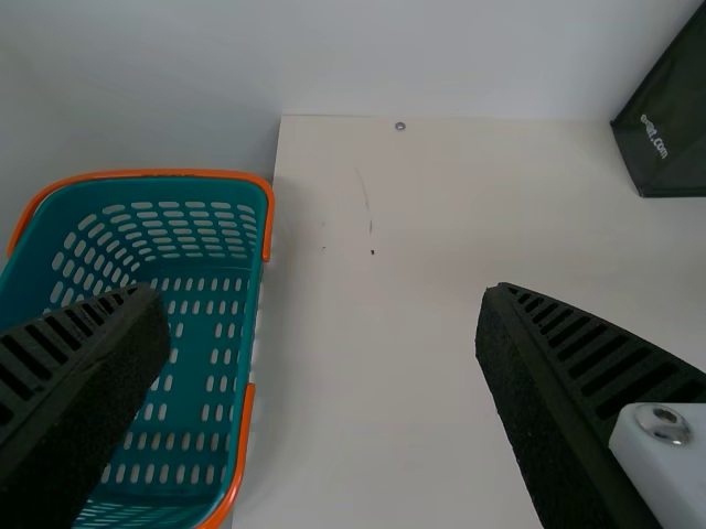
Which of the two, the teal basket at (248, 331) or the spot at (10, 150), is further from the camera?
The spot at (10, 150).
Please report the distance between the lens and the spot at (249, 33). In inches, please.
20.4 in.
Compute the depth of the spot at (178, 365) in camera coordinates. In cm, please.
60.1 cm.
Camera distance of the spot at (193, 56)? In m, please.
0.546 m.
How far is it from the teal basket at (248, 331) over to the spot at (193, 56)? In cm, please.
36.6 cm.
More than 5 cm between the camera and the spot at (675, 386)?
Yes.
